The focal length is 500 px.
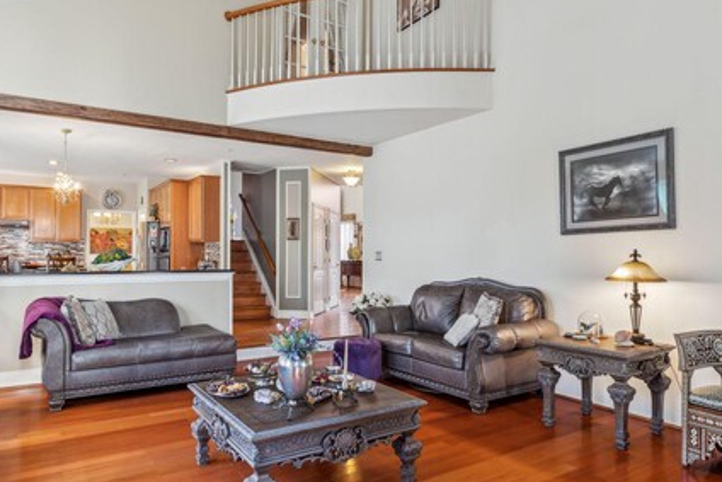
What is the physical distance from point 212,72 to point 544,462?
16.6 ft

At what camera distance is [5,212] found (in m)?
8.46

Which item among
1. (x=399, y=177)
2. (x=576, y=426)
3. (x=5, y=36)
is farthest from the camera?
(x=399, y=177)

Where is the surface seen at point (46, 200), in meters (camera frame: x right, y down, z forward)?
(-5.78, -0.75, 8.80)

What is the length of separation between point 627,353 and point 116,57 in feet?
17.4

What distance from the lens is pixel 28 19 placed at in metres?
4.60

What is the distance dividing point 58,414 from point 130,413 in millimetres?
550

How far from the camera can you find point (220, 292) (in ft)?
18.9

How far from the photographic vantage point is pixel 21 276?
14.9ft

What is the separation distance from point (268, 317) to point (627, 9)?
20.2 feet

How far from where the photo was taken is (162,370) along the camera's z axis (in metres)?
4.34

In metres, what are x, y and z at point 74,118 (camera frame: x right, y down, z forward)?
(-2.91, -1.24, 4.89)

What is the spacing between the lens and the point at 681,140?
3.79 m

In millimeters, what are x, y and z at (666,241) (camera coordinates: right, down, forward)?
(2269, 4, 3886)

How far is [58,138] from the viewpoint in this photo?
5819 mm

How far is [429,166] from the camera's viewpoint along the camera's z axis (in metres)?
6.04

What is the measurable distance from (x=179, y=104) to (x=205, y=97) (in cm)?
31

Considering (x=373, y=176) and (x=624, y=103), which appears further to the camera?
(x=373, y=176)

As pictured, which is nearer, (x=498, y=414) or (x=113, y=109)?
(x=498, y=414)

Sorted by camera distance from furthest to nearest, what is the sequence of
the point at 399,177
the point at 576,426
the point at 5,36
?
the point at 399,177, the point at 5,36, the point at 576,426

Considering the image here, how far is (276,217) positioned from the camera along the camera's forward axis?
27.1 feet

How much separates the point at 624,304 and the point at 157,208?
7.80m
